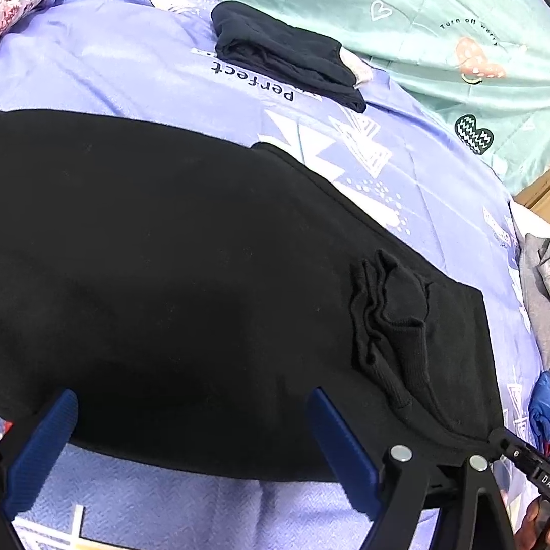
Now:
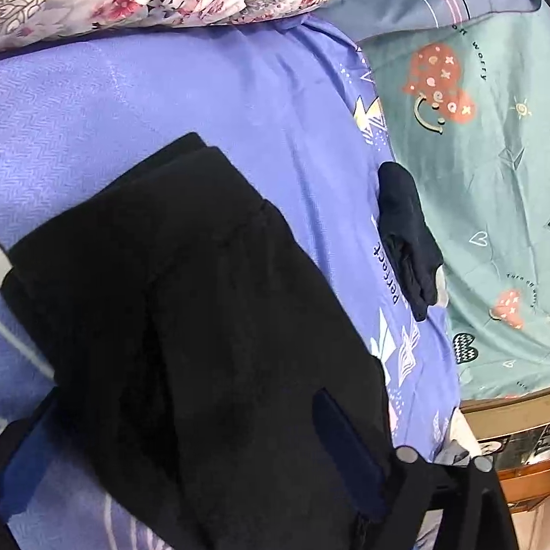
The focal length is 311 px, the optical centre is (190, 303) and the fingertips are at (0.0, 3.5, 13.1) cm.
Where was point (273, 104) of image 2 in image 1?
[33, 55]
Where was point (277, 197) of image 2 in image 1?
[50, 101]
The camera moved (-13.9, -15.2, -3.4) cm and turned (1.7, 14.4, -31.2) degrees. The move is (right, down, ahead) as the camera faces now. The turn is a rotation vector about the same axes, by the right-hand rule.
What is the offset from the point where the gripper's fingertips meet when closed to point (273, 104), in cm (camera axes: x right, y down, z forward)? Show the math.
In image 1: (33, 55)
Lens distortion: too large to triangulate
Depth by eye: about 24.6 cm
Right of the camera: about 8.0 cm
Down from the camera: about -19.2 cm
From the fingertips = (right, down, depth) - fingertips = (8.0, -19.2, 24.6) - (0.0, 3.5, 13.1) = (8.0, -22.7, 11.5) cm
Would the fingertips close on that exact spot? no
